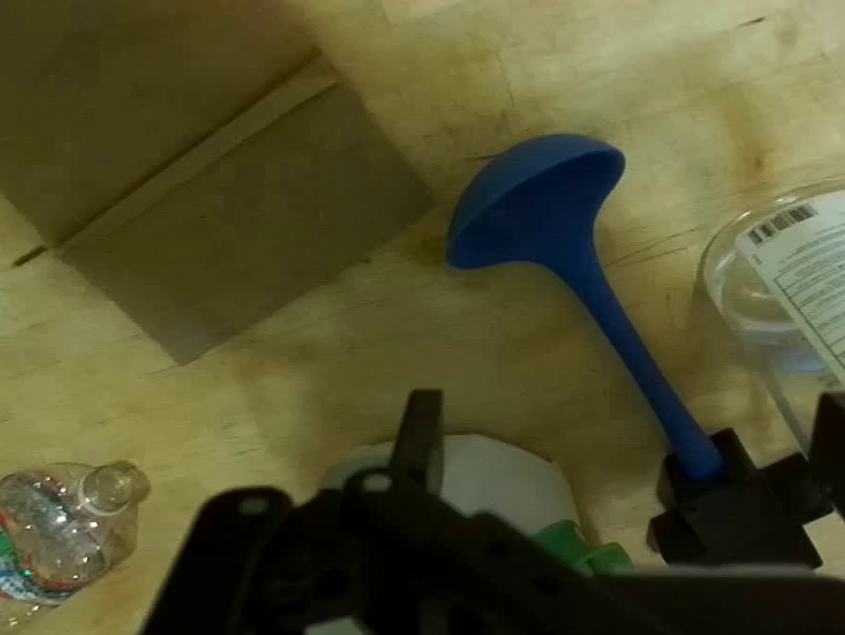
Identify the one closer to the camera: the pale wood tabletop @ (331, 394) or the folded brown sheet. Return JSON. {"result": "folded brown sheet"}
what depth is the blue ladle at
In millimeters, please. Roughly is fine. Return JSON. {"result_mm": 336}
Find the real distance, not the image one, between the pale wood tabletop and the blue ladle @ (598, 295). In millimeters, please. Roughly is fine. Return JSON. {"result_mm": 158}
How wide is the folded brown sheet from the gripper's point of view (millimeters)? Roughly is fine. Return JSON. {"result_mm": 75}
how far is it the black block @ (733, 525) to the folded brown sheet @ (251, 225)
In millimeters, please. Roughly is fine. Return JSON. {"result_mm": 295}
